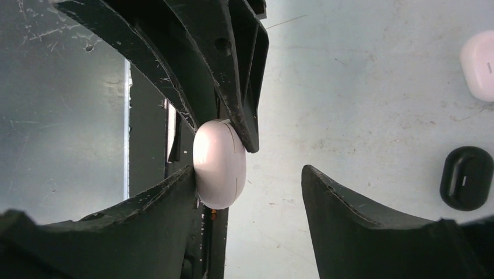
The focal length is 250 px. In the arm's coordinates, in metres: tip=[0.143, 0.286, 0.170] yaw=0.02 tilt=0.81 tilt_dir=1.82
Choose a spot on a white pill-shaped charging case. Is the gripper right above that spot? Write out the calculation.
White pill-shaped charging case: at (218, 154)
Where the gripper would land: (248, 169)
Offset right in the picture: about -0.013 m
Offset up in the picture: about 0.011 m
Picture right, in the arm's axes = (cos(yaw), sin(yaw)) = (cos(0.02), sin(0.02)) = (1.000, 0.020)
Picture up, in the arm's axes = (-sin(yaw), cos(yaw)) = (-0.020, 1.000)
Move = offset right * picture right + offset up * picture up = -0.013 * (1.000, 0.020) + 0.011 * (-0.020, 1.000) = (-0.013, 0.011) m
Target = tip + move = (0.143, 0.286) + (-0.013, 0.011) = (0.130, 0.297) m
Distance to move = sqrt((-0.013)^2 + 0.011^2) = 0.017 m
Lined up (within 0.02 m)? 0.017 < 0.02, so yes
